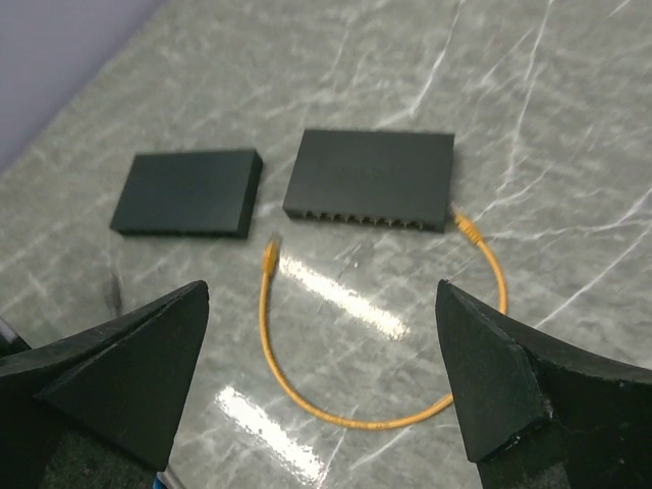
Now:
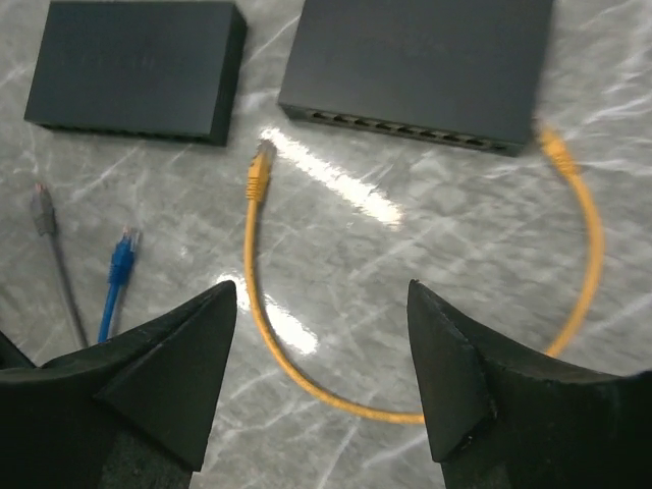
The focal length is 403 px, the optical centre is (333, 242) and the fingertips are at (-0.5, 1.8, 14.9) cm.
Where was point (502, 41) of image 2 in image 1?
[423, 162]
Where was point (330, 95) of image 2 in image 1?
[317, 200]
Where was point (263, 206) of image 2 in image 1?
[273, 277]
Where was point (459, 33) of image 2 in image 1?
[397, 158]
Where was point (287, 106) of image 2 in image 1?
[289, 210]
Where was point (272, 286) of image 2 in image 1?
[279, 334]
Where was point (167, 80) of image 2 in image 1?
[209, 197]
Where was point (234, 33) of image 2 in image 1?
[254, 166]
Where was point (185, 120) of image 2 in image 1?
[220, 220]
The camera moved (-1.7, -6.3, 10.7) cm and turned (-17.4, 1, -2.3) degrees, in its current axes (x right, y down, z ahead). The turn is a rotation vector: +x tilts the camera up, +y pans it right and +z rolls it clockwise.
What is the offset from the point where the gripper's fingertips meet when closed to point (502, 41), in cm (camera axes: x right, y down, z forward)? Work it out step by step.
In image 1: (423, 162)
Lens distortion: small
With the camera's turn undone = (423, 162) rotated by (17.4, -1, 2.3) degrees = (432, 27)
Parallax in x = 432 − 502 = -70 px
Pixels from centre = 432 − 333 = 99 px
Depth = (focal length × move right − pixels from centre × move ahead) / parallax = (403 × (-1.7) − 99 × 10.7) / (-70) = (-685.1 − 1059.3) / (-70) = -1744.4 / (-70) = 24.9 cm
Right of the camera ≈ 10.6 cm
Down from the camera ≈ -12.6 cm
Offset = (right, down, depth) − fingertips = (10.6, -12.6, 24.9) − (-0.5, 1.8, 14.9) = (11.1, -14.4, 10.0) cm
Is that point where the fingertips would close? no
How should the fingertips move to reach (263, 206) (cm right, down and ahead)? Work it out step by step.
In image 1: (273, 277)
Lens distortion: small
With the camera's turn undone = (273, 277) rotated by (17.4, -1, 2.3) degrees = (266, 150)
Parallax in y = 150 − 206 = -56 px
Pixels from centre = 150 − 242 = -92 px
Depth = (focal length × move down − pixels from centre × move ahead) / parallax = (403 × (-6.3) − (-92) × 10.7) / (-56) = (-2538.9 − (-984.4)) / (-56) = -1554.5 / (-56) = 27.8 cm
Right of the camera = (x − centre x) × depth / focal length = (263 − 333) × 27.8 / 403 = -4.8 cm
Down from the camera = (y − centre y) × depth / focal length = (206 − 242) × 27.8 / 403 = -2.5 cm
Offset = (right, down, depth) − fingertips = (-4.8, -2.5, 27.8) − (-0.5, 1.8, 14.9) = (-4.3, -4.3, 12.9) cm
Is that point where the fingertips would close? no
